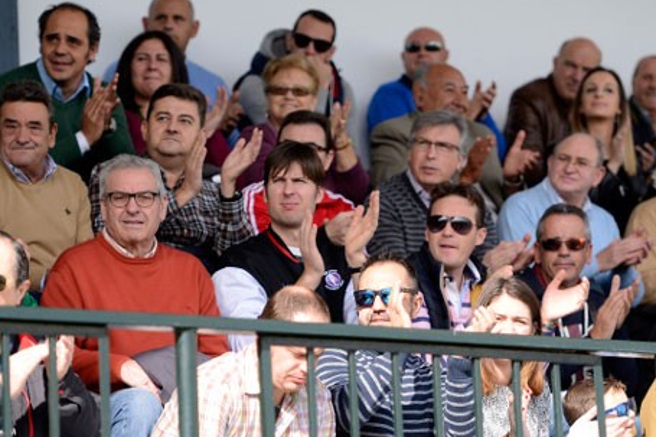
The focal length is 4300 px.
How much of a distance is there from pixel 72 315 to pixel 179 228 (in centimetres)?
727

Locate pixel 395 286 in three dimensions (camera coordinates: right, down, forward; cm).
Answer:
(24, 24, 1491)

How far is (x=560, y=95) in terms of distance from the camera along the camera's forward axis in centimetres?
2271

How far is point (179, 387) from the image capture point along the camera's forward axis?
35.6 ft

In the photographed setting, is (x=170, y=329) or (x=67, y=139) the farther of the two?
(x=67, y=139)

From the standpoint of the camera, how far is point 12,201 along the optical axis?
695 inches

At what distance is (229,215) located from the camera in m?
18.0

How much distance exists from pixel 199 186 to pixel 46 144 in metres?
0.67

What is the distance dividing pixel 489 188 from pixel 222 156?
2.18 m

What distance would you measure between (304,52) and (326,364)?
7.62 metres

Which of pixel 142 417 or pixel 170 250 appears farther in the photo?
pixel 170 250

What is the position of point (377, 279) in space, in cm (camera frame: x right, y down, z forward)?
(17, 21, 1498)

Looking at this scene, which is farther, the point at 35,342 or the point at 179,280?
the point at 179,280

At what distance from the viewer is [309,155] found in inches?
697

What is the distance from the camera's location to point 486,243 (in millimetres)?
19374

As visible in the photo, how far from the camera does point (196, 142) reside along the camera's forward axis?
59.7ft

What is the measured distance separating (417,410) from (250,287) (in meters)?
3.30

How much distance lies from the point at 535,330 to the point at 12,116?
3.88m

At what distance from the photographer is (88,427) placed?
13.3 meters

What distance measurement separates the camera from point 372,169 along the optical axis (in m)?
21.6

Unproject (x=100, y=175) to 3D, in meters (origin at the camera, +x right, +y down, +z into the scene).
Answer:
(-0.90, -0.17, 17.03)

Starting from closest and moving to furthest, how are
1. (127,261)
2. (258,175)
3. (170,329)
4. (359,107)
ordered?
(170,329), (127,261), (258,175), (359,107)

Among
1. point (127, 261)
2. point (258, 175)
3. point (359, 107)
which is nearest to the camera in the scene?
point (127, 261)
